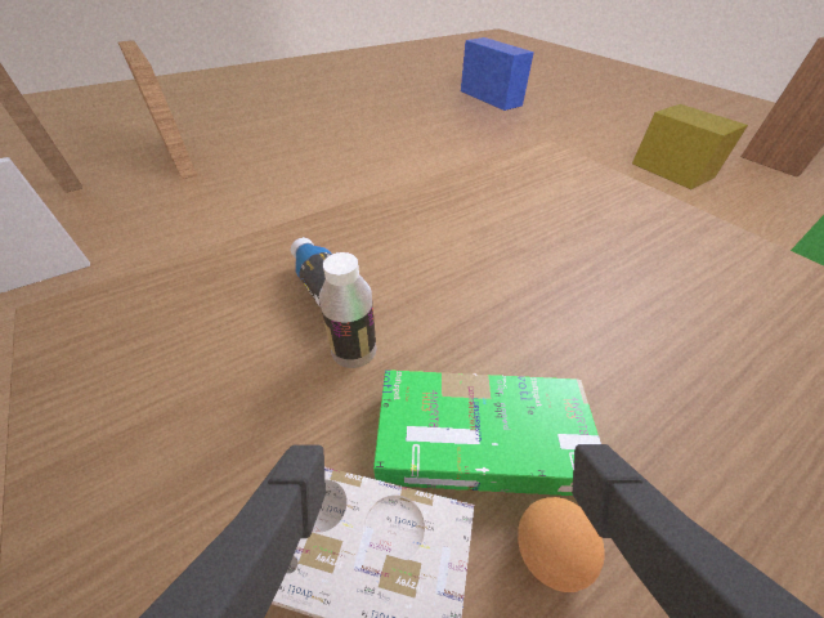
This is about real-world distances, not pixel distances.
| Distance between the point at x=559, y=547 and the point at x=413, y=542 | 96 millimeters |
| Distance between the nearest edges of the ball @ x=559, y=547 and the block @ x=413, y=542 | 34 millimeters |
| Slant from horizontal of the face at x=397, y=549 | 0 degrees |
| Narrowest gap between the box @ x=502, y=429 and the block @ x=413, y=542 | 7 millimeters |
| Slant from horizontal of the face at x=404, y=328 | 0 degrees |
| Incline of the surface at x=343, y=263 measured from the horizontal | 0 degrees |
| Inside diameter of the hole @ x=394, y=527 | 43 millimeters |
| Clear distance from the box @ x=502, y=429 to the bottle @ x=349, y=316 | 40 millimeters |
